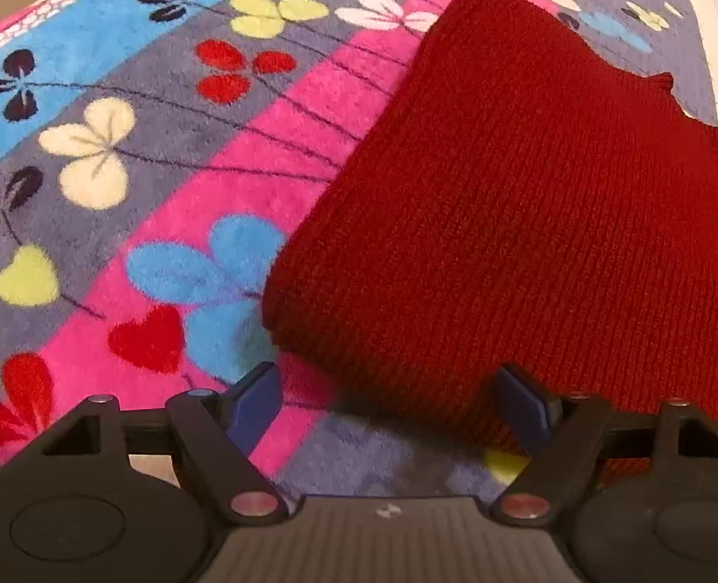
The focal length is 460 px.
* **depth at the flowered bed blanket at (157, 144):** 20 cm
* **the surface at (417, 39) depth beyond the surface at (321, 263):** 11 cm
* **direct distance the surface at (417, 39)–the dark red knitted garment at (558, 230):** 19 cm
* **camera-to-dark red knitted garment at (558, 230) distance:** 18 cm
